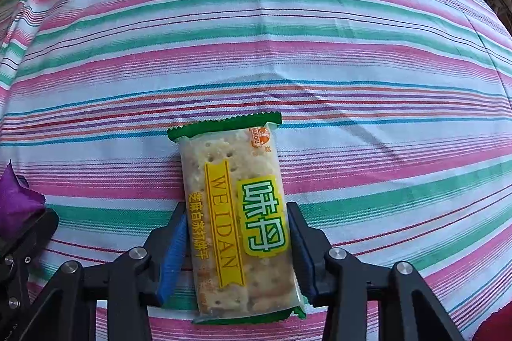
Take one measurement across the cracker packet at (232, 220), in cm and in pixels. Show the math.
Real size ≈ 4.6 cm
Endpoints: (188, 226), (287, 214)
Size in pixels = √((287 - 188)² + (226 - 214)²) = 100 px
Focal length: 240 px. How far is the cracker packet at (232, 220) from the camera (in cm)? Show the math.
Depth = focal length · real size / size in pixels = 240 · 4.6 / 100 = 11.0 cm
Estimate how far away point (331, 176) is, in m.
0.128
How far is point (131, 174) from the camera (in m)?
0.132
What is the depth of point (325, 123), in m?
0.139
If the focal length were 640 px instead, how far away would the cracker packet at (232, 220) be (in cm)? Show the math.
Depth = focal length · real size / size in pixels = 640 · 4.6 / 100 = 29.4 cm
